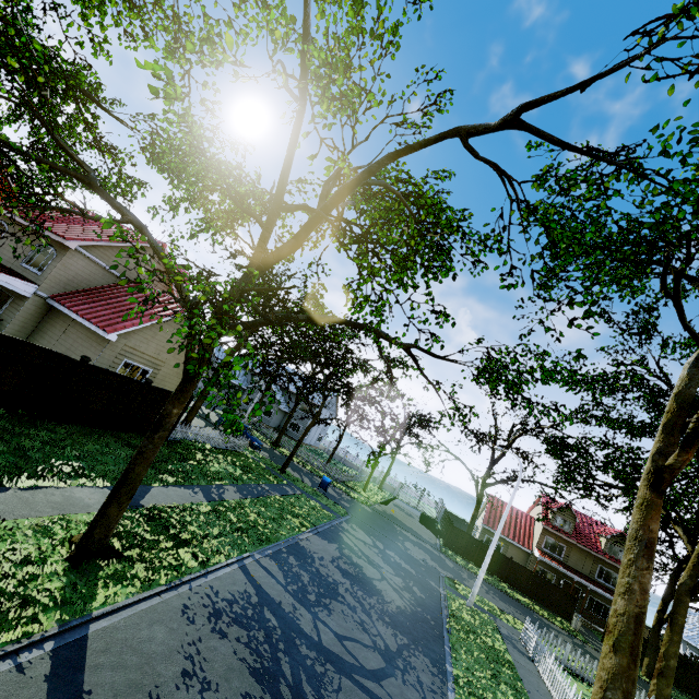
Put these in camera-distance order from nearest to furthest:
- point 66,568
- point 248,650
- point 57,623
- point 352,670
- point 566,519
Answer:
point 57,623 < point 66,568 < point 248,650 < point 352,670 < point 566,519

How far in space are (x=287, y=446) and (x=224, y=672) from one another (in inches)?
1413

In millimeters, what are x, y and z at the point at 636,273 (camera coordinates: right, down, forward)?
(14702, -3892, 17922)

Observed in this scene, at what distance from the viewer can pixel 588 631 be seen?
29.9m

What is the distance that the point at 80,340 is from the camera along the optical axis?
17.6 metres

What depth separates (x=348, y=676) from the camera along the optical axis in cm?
819

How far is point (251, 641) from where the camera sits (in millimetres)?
7598

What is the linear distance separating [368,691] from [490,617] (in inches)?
565

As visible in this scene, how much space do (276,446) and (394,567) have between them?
2142 cm

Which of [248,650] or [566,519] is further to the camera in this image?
[566,519]

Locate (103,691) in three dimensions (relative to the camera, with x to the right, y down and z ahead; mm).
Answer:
(-3545, 4929, 5031)

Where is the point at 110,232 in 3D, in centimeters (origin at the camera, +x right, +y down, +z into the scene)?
(-1468, -722, 2150)

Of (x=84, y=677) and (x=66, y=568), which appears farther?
(x=66, y=568)

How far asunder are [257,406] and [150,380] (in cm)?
1338

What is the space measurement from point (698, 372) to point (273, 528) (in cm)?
2050

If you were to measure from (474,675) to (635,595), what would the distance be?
7.43 m

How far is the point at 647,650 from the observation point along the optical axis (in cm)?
2588

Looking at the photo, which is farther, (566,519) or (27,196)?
(566,519)

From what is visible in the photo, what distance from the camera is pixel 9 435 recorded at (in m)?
9.88

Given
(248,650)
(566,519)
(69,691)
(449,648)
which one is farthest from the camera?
(566,519)

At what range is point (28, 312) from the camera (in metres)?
18.1

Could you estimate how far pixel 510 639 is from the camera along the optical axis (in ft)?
55.3

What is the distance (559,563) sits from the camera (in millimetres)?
34625
